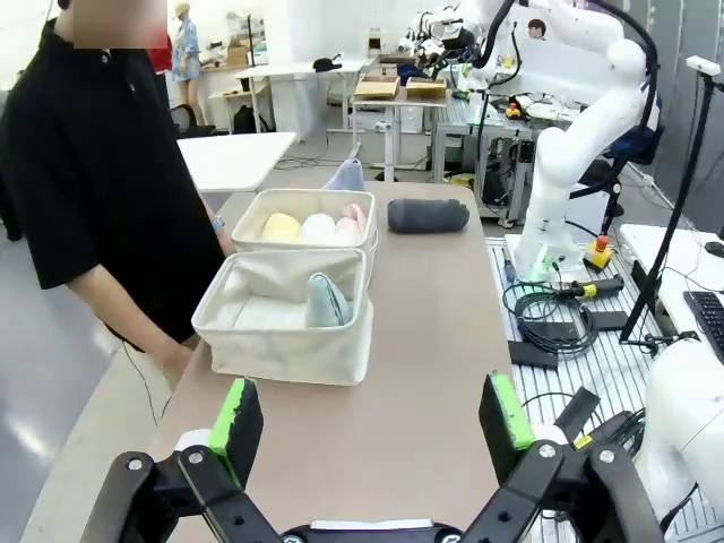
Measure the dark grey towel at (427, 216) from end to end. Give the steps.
True size ≈ 20.8 cm
Endpoints: (388, 216), (468, 216)
Apparent size = 468 - 388 = 80 px
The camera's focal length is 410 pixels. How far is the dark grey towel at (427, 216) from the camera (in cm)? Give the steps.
Depth = focal length × true size / apparent size = 410 × 20.8 / 80 = 106.6 cm
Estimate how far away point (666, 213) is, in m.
2.976
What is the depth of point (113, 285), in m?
0.654
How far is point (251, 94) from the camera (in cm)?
380.7
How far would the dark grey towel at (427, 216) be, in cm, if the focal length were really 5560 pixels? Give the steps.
Depth = focal length × true size / apparent size = 5560 × 20.8 / 80 = 1445.6 cm
